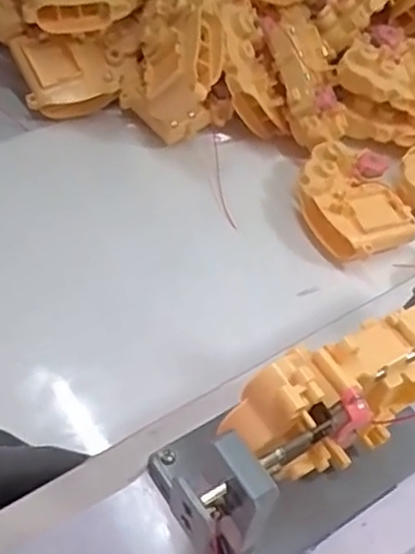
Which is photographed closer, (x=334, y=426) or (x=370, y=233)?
(x=334, y=426)

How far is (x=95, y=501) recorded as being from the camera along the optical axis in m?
0.286

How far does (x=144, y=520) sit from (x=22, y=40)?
0.383 m

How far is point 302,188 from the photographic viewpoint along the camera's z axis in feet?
1.558

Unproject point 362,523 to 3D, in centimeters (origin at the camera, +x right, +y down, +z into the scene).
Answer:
(6.8, 10.8, 28.9)

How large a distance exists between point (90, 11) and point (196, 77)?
0.326ft

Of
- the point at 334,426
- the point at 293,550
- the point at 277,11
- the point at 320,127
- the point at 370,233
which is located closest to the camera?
the point at 334,426

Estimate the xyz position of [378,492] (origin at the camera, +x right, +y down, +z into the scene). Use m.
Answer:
(0.077, 0.097, 0.296)

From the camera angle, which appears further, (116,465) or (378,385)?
(116,465)

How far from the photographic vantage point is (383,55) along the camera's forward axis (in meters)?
0.510

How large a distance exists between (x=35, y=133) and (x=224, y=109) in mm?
144

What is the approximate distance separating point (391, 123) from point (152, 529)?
1.246ft

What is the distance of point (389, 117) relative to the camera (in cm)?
53.3

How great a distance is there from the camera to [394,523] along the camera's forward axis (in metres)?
0.292

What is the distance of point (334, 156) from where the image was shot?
0.487m

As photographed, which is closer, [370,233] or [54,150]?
[370,233]

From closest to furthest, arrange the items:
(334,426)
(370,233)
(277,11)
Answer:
(334,426)
(370,233)
(277,11)

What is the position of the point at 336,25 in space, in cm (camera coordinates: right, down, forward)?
(10.1, -19.5, 53.6)

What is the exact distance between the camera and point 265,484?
0.212 m

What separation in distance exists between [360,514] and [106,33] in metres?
0.389

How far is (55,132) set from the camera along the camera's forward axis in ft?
1.700

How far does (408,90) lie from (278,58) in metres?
0.101

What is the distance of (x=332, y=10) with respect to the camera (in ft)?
1.767
